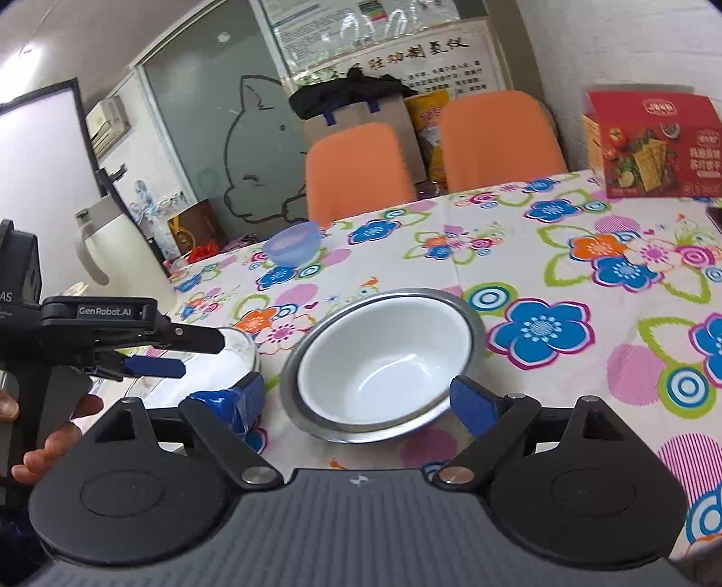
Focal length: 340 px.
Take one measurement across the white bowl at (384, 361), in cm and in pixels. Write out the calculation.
Physical size ≈ 13.8 cm
Edges: (287, 415), (480, 318)
Apparent size = √((480 − 287)² + (415 − 318)²) = 216 px
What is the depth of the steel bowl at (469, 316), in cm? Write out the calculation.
Physical size ≈ 13.8 cm
Edges: (287, 414), (481, 319)
Apparent size = √((481 − 287)² + (414 − 319)²) = 216 px
Distance from the camera = focal length × physical size / apparent size = 340 × 13.8 / 216 = 21.7 cm
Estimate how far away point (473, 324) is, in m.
0.208
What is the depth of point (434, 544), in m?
0.039
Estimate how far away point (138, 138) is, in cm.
162.7
